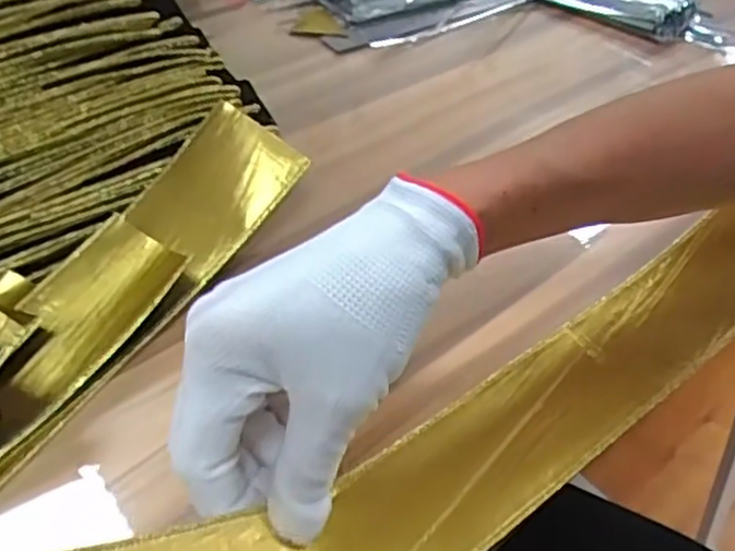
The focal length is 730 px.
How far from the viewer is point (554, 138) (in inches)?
11.80

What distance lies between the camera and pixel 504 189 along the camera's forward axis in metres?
0.275

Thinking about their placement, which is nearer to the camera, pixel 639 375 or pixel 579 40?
pixel 639 375

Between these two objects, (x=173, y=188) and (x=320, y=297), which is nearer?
(x=320, y=297)

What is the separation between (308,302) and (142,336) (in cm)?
13.7

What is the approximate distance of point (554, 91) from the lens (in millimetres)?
524

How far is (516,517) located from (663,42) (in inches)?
16.94

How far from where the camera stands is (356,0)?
24.18 inches

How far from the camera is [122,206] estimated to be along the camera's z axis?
41.5 cm

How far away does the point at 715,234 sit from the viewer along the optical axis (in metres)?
0.385

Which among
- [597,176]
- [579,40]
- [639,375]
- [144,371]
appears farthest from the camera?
[579,40]

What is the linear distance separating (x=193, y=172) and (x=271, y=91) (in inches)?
5.98

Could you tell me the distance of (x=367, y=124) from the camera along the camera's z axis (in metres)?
0.494

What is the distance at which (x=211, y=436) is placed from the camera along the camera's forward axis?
26.1cm

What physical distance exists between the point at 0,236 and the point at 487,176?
0.246 m

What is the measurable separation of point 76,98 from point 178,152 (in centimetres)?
5.5

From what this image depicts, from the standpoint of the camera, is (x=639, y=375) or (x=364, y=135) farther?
(x=364, y=135)

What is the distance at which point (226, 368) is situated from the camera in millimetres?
255

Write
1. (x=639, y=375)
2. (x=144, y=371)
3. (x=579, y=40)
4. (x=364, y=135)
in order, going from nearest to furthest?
(x=639, y=375)
(x=144, y=371)
(x=364, y=135)
(x=579, y=40)

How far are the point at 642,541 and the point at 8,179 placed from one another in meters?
0.463

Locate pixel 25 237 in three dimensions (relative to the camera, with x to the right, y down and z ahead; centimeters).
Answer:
(-16.3, -2.0, 39.5)

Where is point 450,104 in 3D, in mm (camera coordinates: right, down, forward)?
(59, -121, 504)

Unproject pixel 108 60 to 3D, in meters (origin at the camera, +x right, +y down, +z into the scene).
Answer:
(-0.136, -0.117, 0.422)
